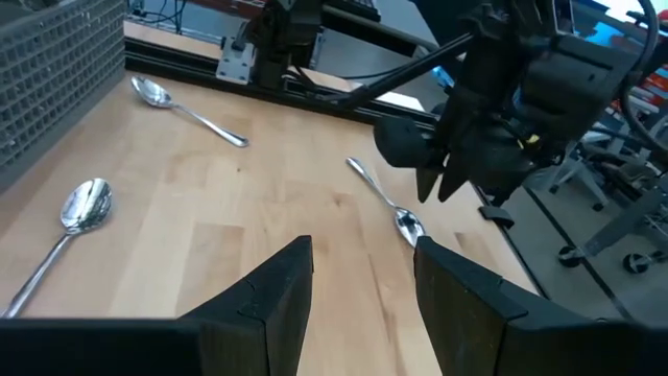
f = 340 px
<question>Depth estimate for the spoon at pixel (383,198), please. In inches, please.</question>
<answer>18.6 inches or so.</answer>
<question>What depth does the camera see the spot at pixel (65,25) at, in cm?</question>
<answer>31.9 centimeters from the camera.</answer>
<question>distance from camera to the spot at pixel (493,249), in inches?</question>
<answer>Its depth is about 18.4 inches.</answer>
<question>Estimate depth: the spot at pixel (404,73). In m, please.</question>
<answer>Estimated at 0.584 meters.</answer>
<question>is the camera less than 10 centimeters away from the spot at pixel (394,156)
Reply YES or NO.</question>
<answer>NO.</answer>
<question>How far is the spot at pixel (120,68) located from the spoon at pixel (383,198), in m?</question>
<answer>Roughly 0.403 meters.</answer>
